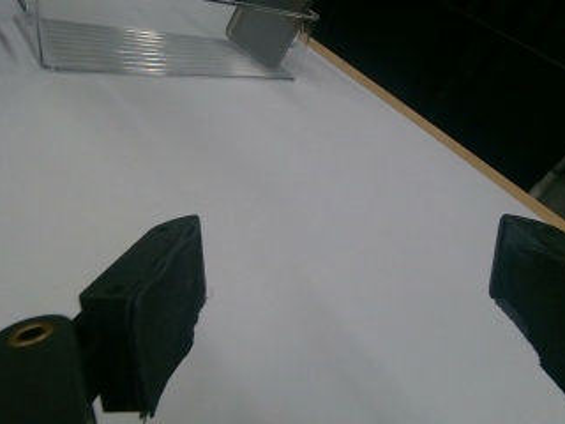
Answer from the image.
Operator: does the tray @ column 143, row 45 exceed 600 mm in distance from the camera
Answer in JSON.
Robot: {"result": false}
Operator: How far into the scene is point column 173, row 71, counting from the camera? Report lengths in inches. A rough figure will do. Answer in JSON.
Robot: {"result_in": 14}
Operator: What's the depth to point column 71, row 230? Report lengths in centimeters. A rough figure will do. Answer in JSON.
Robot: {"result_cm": 20}
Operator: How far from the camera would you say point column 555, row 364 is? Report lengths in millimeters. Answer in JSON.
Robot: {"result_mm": 71}
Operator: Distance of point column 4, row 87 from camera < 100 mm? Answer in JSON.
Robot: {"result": false}
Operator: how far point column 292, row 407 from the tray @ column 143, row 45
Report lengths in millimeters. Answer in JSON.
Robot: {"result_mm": 352}
